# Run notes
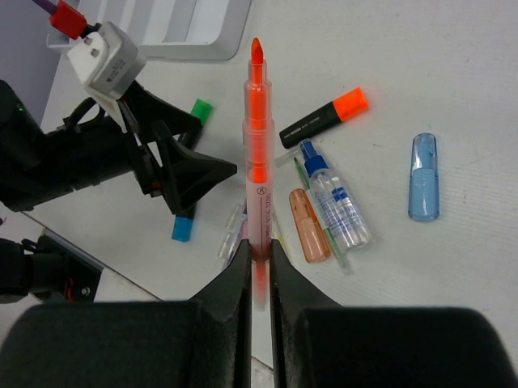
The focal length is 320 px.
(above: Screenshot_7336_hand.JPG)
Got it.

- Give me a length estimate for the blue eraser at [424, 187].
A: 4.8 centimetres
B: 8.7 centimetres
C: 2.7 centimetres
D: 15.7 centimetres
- B: 8.7 centimetres
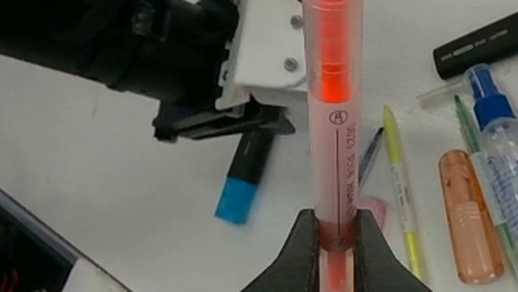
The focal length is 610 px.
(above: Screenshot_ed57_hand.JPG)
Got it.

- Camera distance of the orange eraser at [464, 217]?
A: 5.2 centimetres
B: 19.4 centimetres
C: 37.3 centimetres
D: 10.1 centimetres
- C: 37.3 centimetres
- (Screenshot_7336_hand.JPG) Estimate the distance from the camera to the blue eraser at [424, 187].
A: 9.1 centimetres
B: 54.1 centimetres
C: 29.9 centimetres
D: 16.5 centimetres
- C: 29.9 centimetres
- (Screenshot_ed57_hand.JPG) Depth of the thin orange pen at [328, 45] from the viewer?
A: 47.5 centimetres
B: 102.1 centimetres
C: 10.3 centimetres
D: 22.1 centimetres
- C: 10.3 centimetres
